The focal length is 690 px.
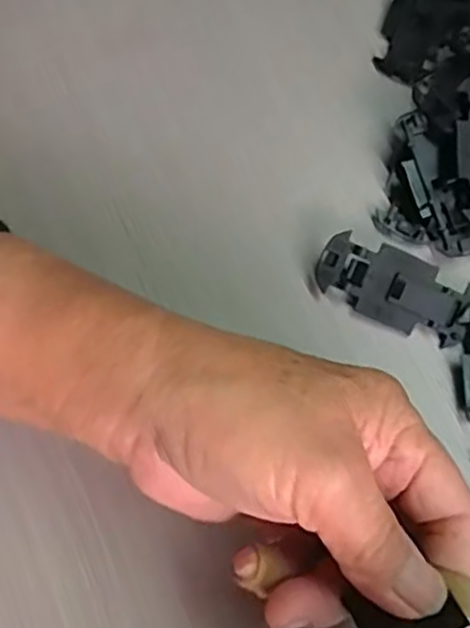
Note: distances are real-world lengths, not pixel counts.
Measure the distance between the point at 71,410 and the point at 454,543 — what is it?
0.403ft

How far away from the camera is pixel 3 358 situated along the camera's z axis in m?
0.209

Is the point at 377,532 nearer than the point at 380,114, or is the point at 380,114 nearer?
the point at 377,532

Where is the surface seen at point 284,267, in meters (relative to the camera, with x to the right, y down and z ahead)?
(0.021, -0.020, 0.289)

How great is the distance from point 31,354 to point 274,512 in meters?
0.084

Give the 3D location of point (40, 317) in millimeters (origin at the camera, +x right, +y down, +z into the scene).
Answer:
(-57, 1, 206)

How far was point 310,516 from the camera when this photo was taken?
0.191 meters

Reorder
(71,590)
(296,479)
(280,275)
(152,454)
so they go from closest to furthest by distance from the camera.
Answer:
(296,479), (152,454), (71,590), (280,275)

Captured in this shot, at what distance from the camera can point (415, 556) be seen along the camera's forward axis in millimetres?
206

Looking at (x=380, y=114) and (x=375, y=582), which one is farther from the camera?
(x=380, y=114)

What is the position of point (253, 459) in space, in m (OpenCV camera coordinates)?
(0.005, 0.039, 0.187)

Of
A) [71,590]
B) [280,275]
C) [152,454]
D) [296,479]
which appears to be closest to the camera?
[296,479]

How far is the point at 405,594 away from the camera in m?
0.202

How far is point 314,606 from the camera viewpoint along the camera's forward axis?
0.694ft

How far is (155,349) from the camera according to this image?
19.8 cm

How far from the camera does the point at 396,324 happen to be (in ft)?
0.913

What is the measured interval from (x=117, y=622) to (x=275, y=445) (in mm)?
111

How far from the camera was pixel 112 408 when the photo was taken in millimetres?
203

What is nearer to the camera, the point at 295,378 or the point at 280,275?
the point at 295,378

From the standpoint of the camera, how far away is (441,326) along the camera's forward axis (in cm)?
27.6

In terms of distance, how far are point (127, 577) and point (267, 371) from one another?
0.352 feet

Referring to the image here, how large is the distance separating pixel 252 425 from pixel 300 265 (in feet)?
0.374

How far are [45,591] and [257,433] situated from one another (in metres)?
0.118
